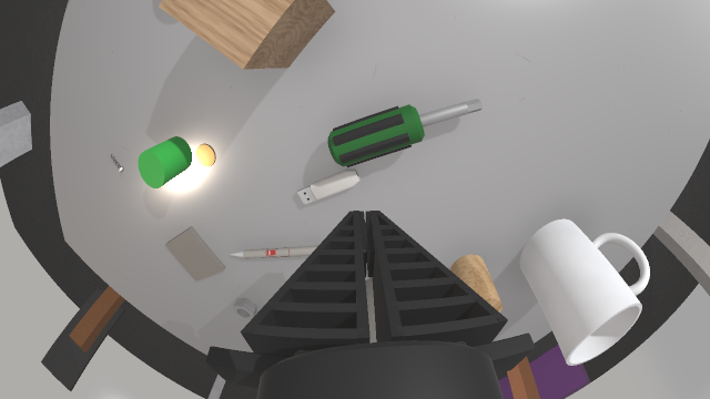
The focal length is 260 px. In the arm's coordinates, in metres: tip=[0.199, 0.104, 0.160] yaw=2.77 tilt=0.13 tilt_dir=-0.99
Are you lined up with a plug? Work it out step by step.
Plug: at (328, 186)
Spot straight below the gripper: (369, 168)
Gap right in the image ≈ -0.029 m
Gap up in the image ≈ -0.012 m
Image right, in the arm's axes = (cos(yaw), sin(yaw)) = (cos(2.77), sin(2.77)) = (-0.932, 0.363)
Image up, in the arm's axes = (-sin(yaw), cos(yaw)) = (-0.363, -0.932)
Move = gap right × image right + gap up × image up = -0.029 × (-0.932, 0.363) + (-0.012) × (-0.363, -0.932) = (0.031, 0.001) m
New position = tip + move = (0.199, 0.104) + (0.031, 0.001) = (0.230, 0.105) m
Distance to move = √(0.031² + 0.001²) = 0.031 m
Lined up (within 0.02 m)? 0.031 ≥ 0.02, so no
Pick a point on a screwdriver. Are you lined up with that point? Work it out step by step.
Screwdriver: at (388, 132)
Spot straight below the gripper: (369, 168)
Gap right in the image ≈ 0.012 m
Gap up in the image ≈ 0.034 m
Image right, in the arm's axes = (cos(yaw), sin(yaw)) = (cos(2.77), sin(2.77)) = (-0.932, 0.363)
Image up, in the arm's axes = (-sin(yaw), cos(yaw)) = (-0.363, -0.932)
Move = gap right × image right + gap up × image up = 0.012 × (-0.932, 0.363) + 0.034 × (-0.363, -0.932) = (-0.024, -0.027) m
New position = tip + move = (0.199, 0.104) + (-0.024, -0.027) = (0.175, 0.077) m
Distance to move = √((-0.024)² + (-0.027)²) = 0.036 m
Lined up (within 0.02 m)? 0.036 ≥ 0.02, so no
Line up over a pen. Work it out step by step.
Pen: at (276, 252)
Spot straight below the gripper: (369, 168)
Gap right in the image ≈ -0.080 m
Gap up in the image ≈ -0.077 m
Image right, in the arm's axes = (cos(yaw), sin(yaw)) = (cos(2.77), sin(2.77)) = (-0.932, 0.363)
Image up, in the arm's axes = (-sin(yaw), cos(yaw)) = (-0.363, -0.932)
Move = gap right × image right + gap up × image up = -0.080 × (-0.932, 0.363) + (-0.077) × (-0.363, -0.932) = (0.103, 0.043) m
New position = tip + move = (0.199, 0.104) + (0.103, 0.043) = (0.302, 0.147) m
Distance to move = √(0.103² + 0.043²) = 0.112 m
Lined up to begin with (within 0.02 m)? 0.112 ≥ 0.02, so no
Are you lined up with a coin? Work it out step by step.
Coin: at (205, 155)
Spot straight below the gripper: (369, 168)
Gap right in the image ≈ -0.135 m
Gap up in the image ≈ 0.012 m
Image right, in the arm's axes = (cos(yaw), sin(yaw)) = (cos(2.77), sin(2.77)) = (-0.932, 0.363)
Image up, in the arm's axes = (-sin(yaw), cos(yaw)) = (-0.363, -0.932)
Move = gap right × image right + gap up × image up = -0.135 × (-0.932, 0.363) + 0.012 × (-0.363, -0.932) = (0.121, -0.060) m
New position = tip + move = (0.199, 0.104) + (0.121, -0.060) = (0.320, 0.044) m
Distance to move = √(0.121² + (-0.060)²) = 0.135 m
Lined up (within 0.02 m)? 0.135 ≥ 0.02, so no
